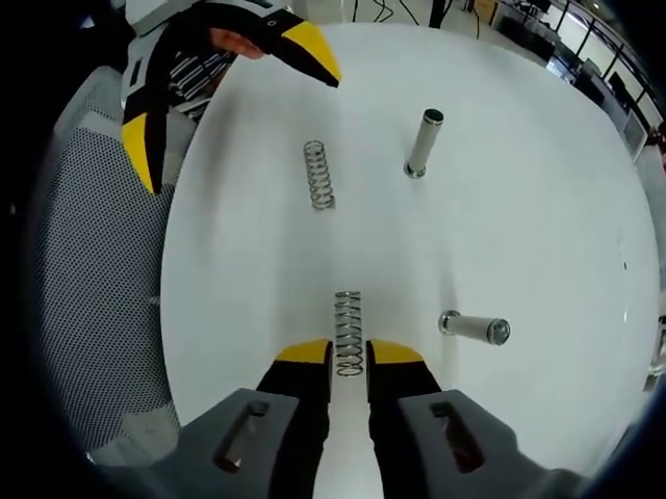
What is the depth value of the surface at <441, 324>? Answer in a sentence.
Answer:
The distance from the camera to the surface at <441, 324> is 0.121 meters.
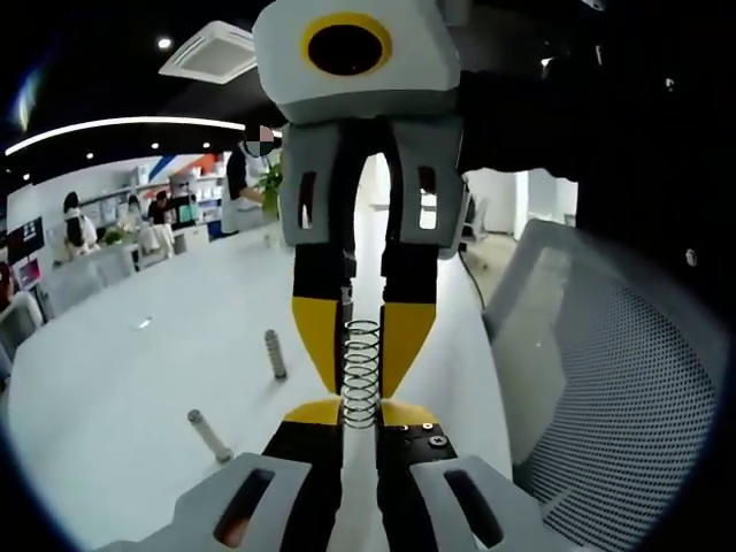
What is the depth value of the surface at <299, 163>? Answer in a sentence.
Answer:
The distance from the camera to the surface at <299, 163> is 0.099 meters.
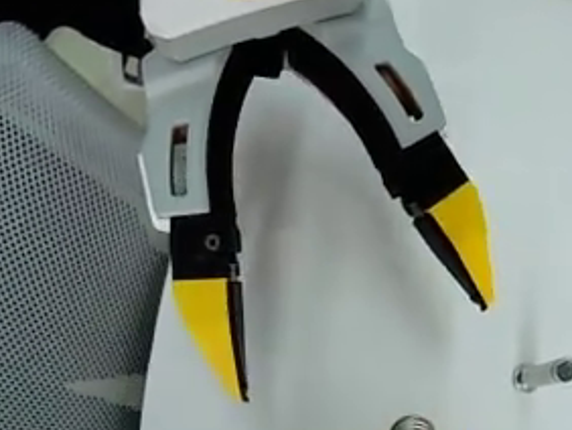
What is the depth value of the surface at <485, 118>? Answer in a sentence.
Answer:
The distance from the camera to the surface at <485, 118> is 0.272 meters.
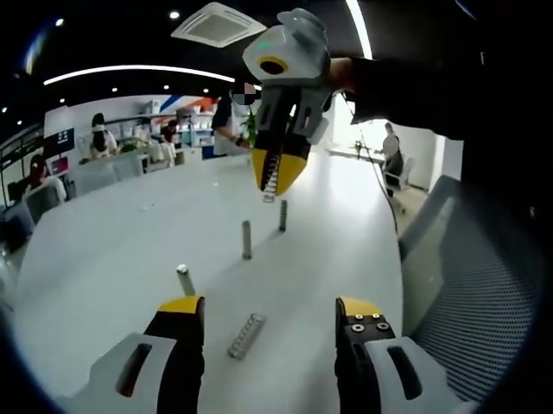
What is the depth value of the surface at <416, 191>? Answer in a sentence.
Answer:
The distance from the camera to the surface at <416, 191> is 3.933 meters.
